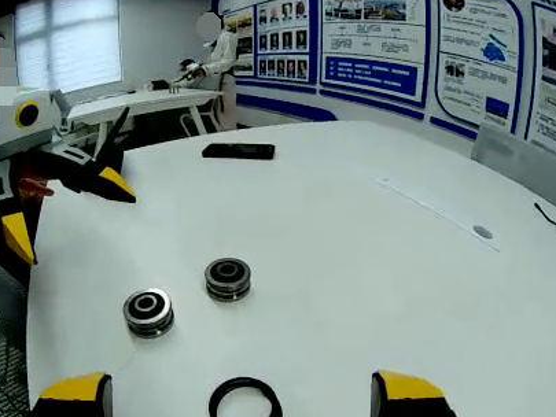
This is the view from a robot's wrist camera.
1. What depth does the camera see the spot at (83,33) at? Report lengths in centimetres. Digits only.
283.6
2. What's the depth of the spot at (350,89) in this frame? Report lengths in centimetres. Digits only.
249.8
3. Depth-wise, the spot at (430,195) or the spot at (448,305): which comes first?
spot at (448,305)
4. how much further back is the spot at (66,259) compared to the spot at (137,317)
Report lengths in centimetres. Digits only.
7.9
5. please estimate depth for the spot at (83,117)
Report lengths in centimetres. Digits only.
150.5
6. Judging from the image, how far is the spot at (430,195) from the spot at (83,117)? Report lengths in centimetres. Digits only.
191.1
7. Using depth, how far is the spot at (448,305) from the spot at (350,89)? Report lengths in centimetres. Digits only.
259.7
